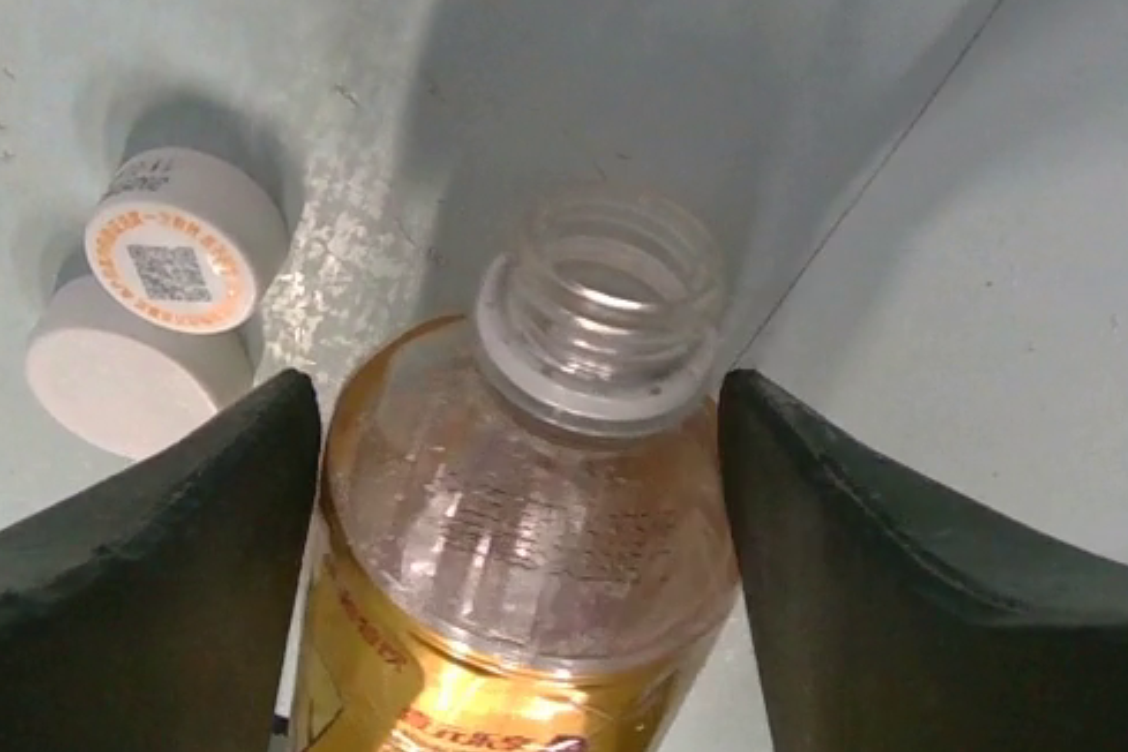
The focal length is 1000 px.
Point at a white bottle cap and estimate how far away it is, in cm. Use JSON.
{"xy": [190, 231], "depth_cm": 15.2}
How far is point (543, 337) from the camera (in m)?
0.124
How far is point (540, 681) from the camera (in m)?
0.122
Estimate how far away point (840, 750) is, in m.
0.091
